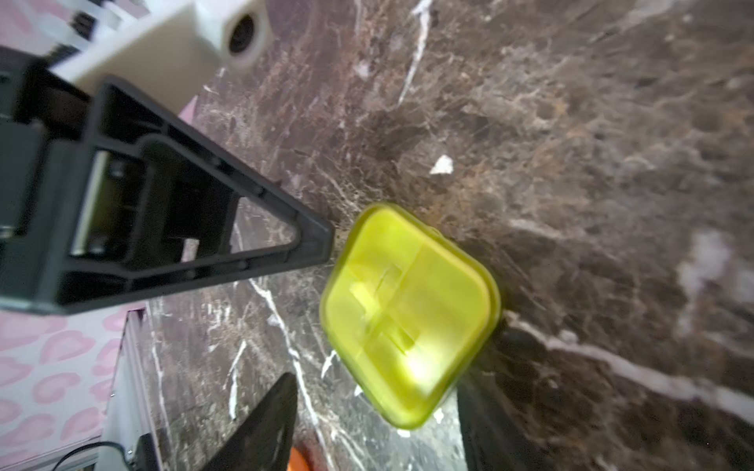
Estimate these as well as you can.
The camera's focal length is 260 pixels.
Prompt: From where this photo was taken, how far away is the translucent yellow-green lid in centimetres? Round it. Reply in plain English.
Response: About 10 centimeters from the camera.

